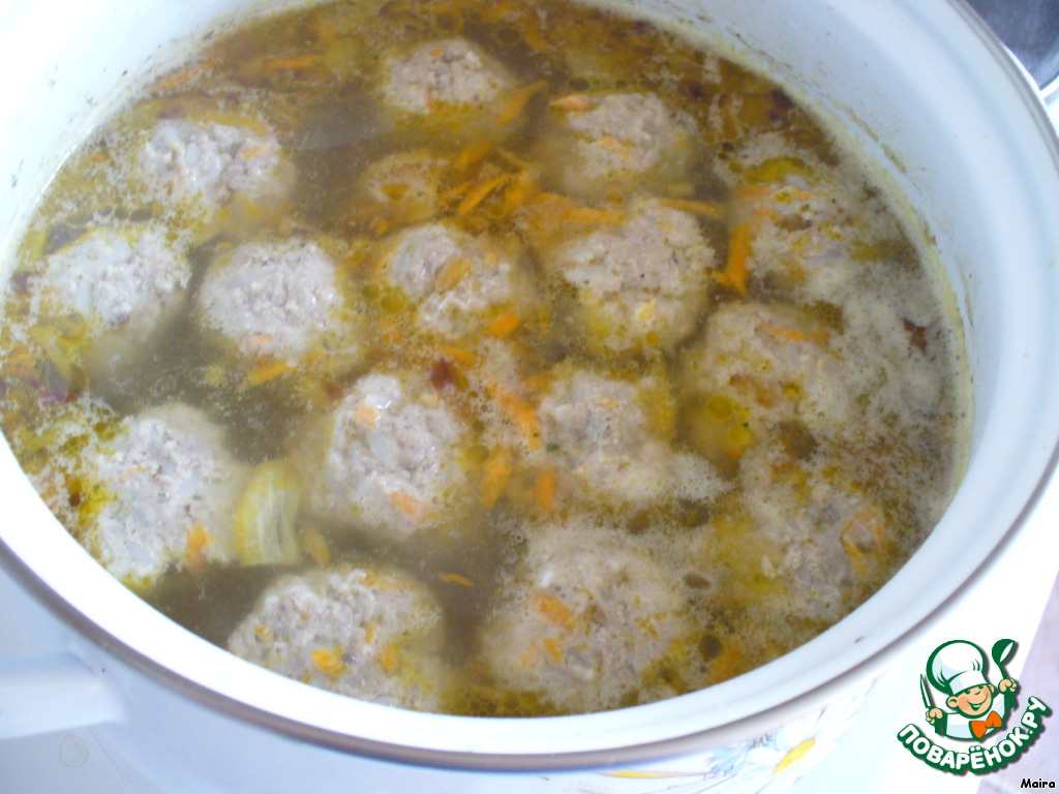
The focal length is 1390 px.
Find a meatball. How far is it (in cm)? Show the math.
Pixel: (351, 634)
Edge pixels: (247, 615), (440, 651)
Size in the image = √((440 − 247)² + (651 − 615)²) = 196 px
Actual size ≈ 4.1 cm
Depth = focal length × actual size / size in the image = 1390 × 4.1 / 196 = 29.1 cm
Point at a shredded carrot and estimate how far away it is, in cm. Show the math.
Pixel: (578, 211)
Edge pixels: (539, 196), (619, 222)
Size in the image = √((619 − 539)² + (222 − 196)²) = 84 px
Actual size ≈ 2.1 cm
Depth = focal length × actual size / size in the image = 1390 × 2.1 / 84 = 34.8 cm
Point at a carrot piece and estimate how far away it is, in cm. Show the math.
Pixel: (737, 258)
Edge pixels: (733, 288), (743, 223)
Size in the image = √((743 − 733)² + (288 − 223)²) = 66 px
Actual size ≈ 1.6 cm
Depth = focal length × actual size / size in the image = 1390 × 1.6 / 66 = 33.7 cm
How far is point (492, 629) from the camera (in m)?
0.297
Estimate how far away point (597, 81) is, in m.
0.372
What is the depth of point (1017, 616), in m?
0.307
